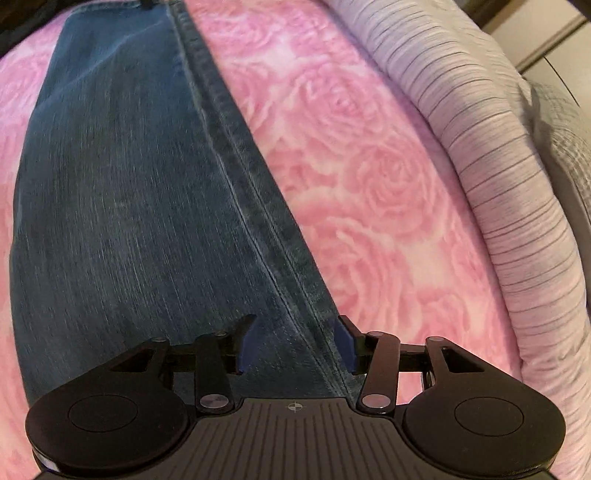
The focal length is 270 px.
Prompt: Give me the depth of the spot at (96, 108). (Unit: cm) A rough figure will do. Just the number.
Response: 14

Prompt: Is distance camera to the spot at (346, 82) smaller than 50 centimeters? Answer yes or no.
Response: Yes

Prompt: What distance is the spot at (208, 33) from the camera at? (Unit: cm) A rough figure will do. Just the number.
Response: 20

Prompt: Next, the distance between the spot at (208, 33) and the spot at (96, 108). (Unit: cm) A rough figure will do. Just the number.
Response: 14

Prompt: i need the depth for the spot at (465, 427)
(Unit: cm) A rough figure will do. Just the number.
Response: 4

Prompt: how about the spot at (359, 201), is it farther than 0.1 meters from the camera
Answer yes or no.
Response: Yes

